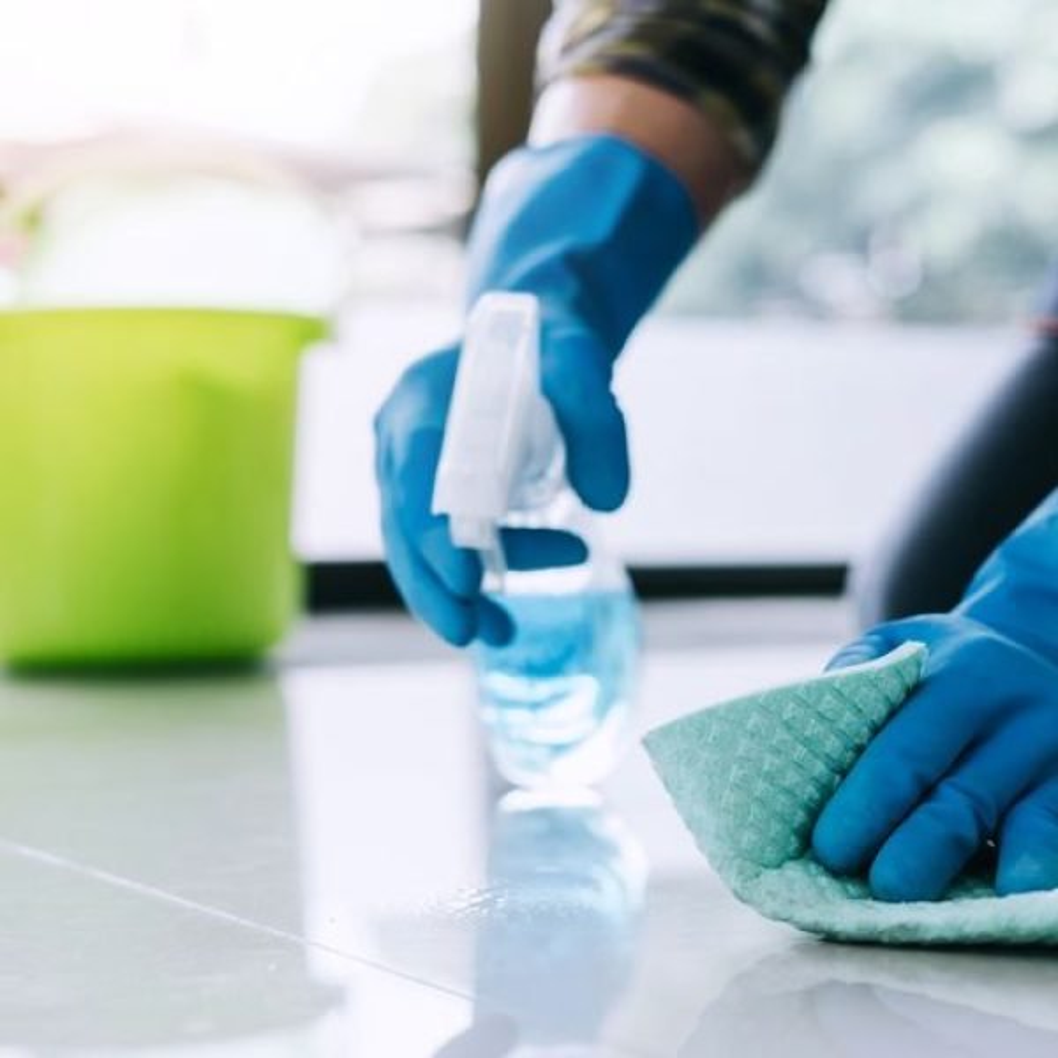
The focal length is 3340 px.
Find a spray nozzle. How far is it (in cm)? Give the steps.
Location: (494, 424)
Opposite edges: (487, 568), (512, 297)
Size in pixels = sqrt((512 - 487)^2 + (568 - 297)^2) = 272 px
Real size ≈ 9.5 cm
Depth = focal length * real size / size in pixels = 3340 * 9.5 / 272 = 116.7 cm
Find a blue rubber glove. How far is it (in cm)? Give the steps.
Location: (588, 316)
Opposite edges: (425, 619), (626, 143)
Size in pixels = sqrt((626 - 425)^2 + (619 - 143)^2) = 517 px
Real size ≈ 20.7 cm
Depth = focal length * real size / size in pixels = 3340 * 20.7 / 517 = 133.7 cm
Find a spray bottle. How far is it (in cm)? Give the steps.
Location: (547, 607)
Opposite edges: (484, 297), (579, 783)
Size in pixels = sqrt((579 - 484)^2 + (783 - 297)^2) = 495 px
Real size ≈ 18.8 cm
Depth = focal length * real size / size in pixels = 3340 * 18.8 / 495 = 126.9 cm
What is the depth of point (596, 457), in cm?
120.3
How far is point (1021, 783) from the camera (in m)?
1.065
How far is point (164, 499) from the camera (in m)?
1.785
